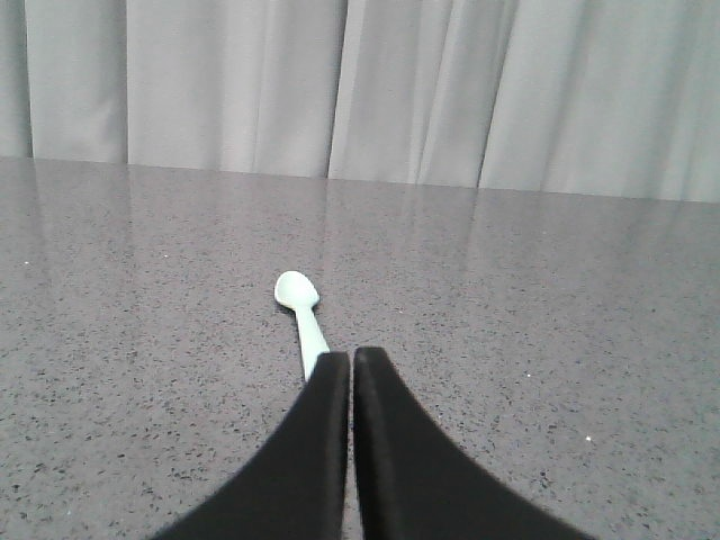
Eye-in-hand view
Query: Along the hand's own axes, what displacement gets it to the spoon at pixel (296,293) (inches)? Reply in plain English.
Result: It's 1.3 inches to the left, 4.4 inches down and 10.6 inches forward in the gripper's frame.
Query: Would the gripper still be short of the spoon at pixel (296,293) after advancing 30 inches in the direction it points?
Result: no
